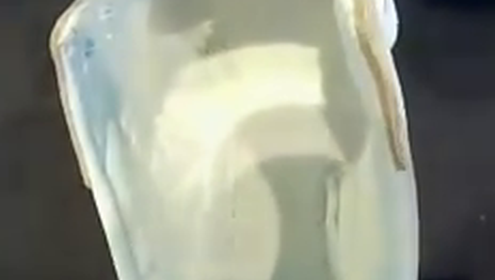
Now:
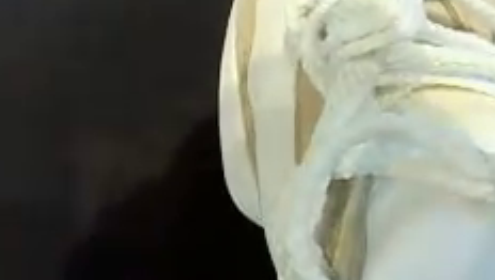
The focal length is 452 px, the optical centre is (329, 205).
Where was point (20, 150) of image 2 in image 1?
[10, 8]
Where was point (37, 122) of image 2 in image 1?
out of view
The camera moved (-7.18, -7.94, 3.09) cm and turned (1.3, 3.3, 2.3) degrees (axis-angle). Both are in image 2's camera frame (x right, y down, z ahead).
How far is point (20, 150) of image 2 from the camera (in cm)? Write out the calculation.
Same point in image 1: (10, 8)
Lens distortion: too large to triangulate
Depth by eye ≈ 15.7 cm
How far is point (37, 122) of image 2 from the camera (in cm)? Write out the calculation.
Same point in image 1: out of view, so can't triangulate
Depth by eye ≈ 15.9 cm
